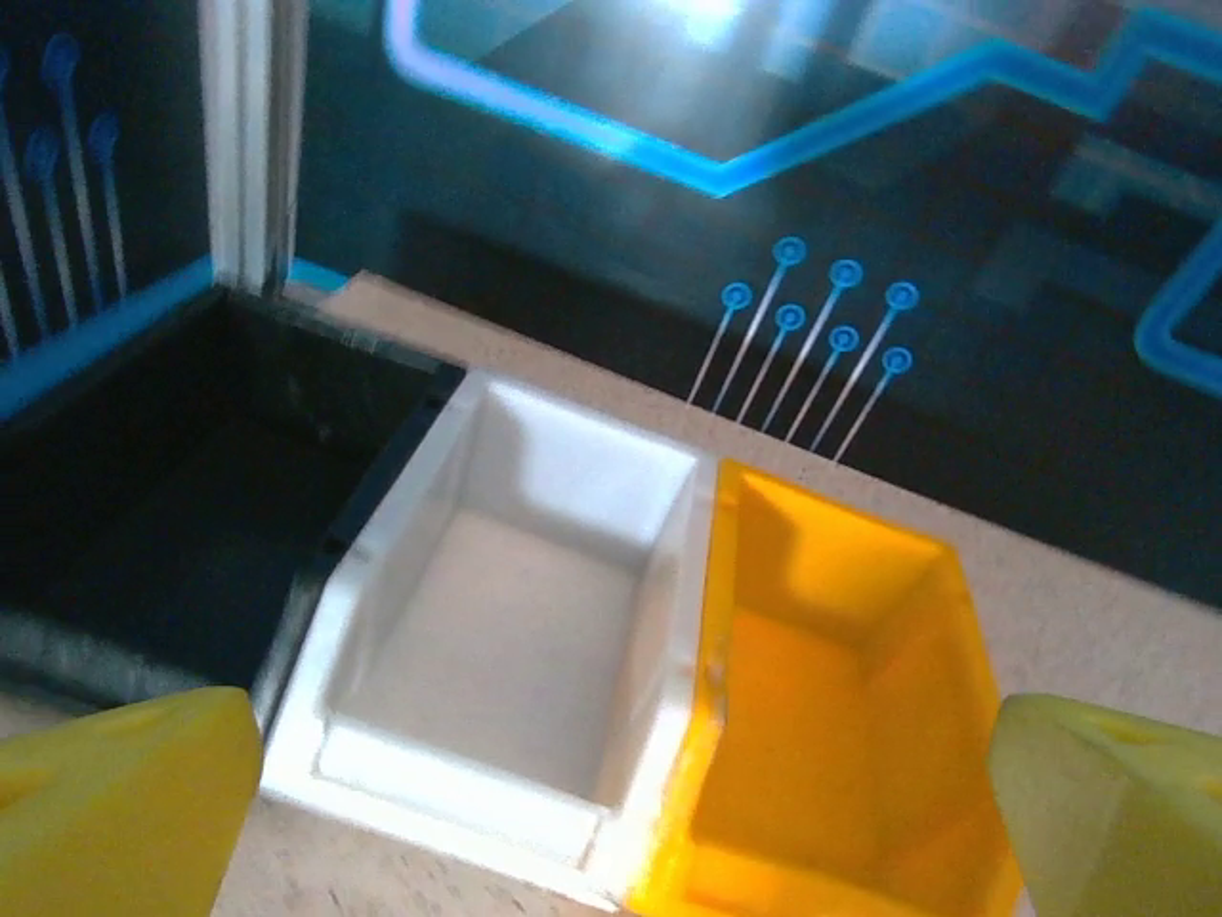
the white bin at pixel (485, 707) physical width - 12.0 centimeters.
distance camera to the yellow bin at pixel (829, 793) - 31.3 centimeters.
sensor-to-white bin at pixel (485, 707) distance - 30.2 centimeters.
est. length of the white bin at pixel (485, 707) - 18.5 centimeters.
